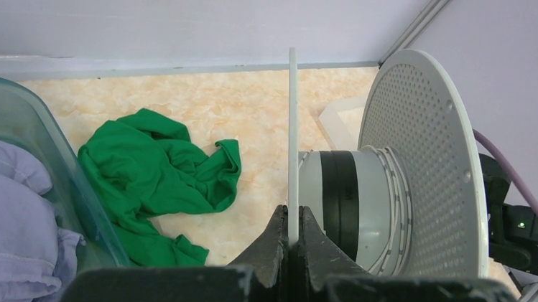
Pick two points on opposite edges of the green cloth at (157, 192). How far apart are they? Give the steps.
Physical size ~ 18.4 cm
Endpoints: (82, 166), (213, 212)
Size in the image = sqrt((213 - 82)**2 + (212 - 166)**2) = 139 px
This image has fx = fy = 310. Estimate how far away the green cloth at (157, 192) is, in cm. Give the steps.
Distance = focal length * physical size / size in the image = 310 * 18.4 / 139 = 41.0 cm
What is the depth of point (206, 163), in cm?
51.5
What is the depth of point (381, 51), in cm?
93.1
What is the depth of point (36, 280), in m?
0.329
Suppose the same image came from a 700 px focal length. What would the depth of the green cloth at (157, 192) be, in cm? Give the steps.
Distance = focal length * physical size / size in the image = 700 * 18.4 / 139 = 92.7 cm
